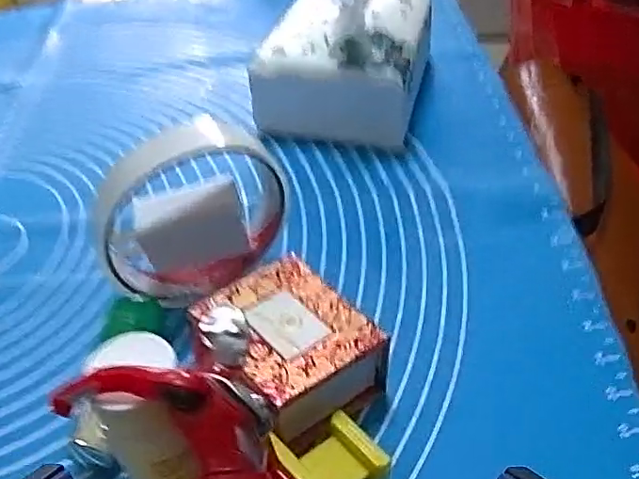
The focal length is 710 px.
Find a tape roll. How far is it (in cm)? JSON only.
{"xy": [195, 137], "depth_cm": 27.3}
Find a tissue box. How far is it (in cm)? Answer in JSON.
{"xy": [321, 87], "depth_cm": 38.0}
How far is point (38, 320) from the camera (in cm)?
31.9
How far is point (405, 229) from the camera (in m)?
0.354
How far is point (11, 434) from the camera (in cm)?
27.5
